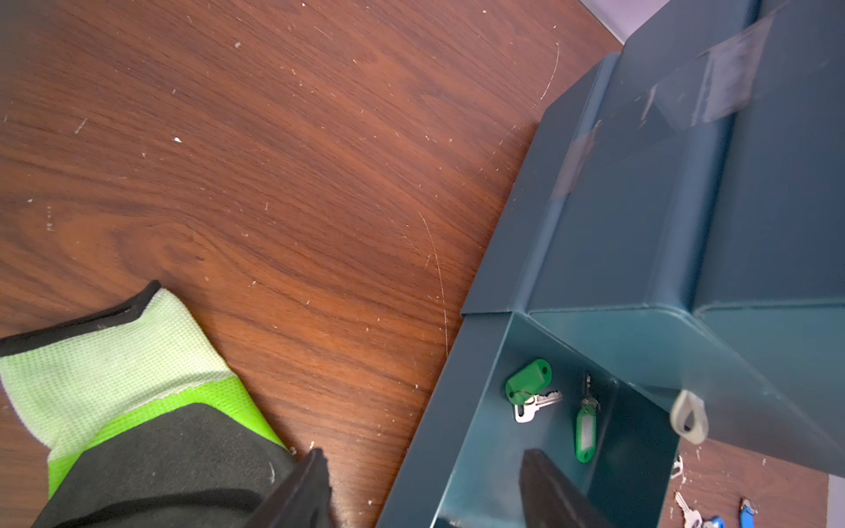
Please report the distance between the fingertips and the silver key at (538,400).
18.7 centimeters
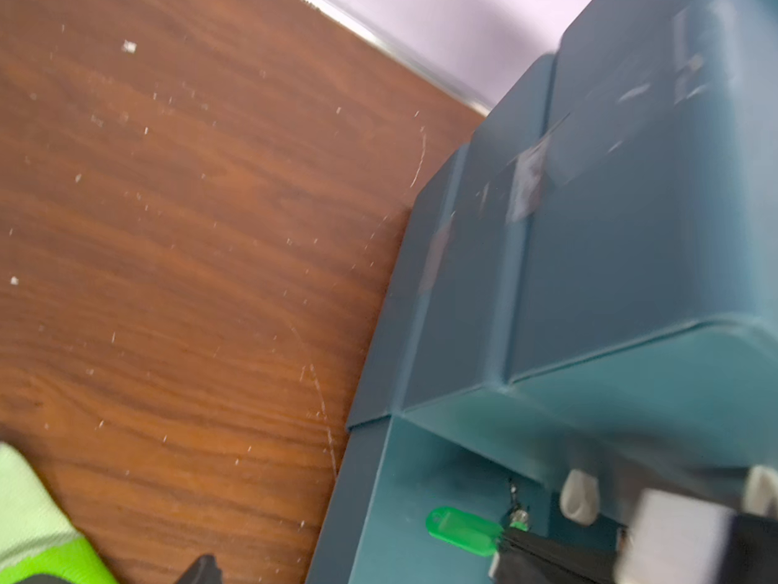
Please report the distance between the fingertips and the green tag at (453,525).
17.8 centimeters
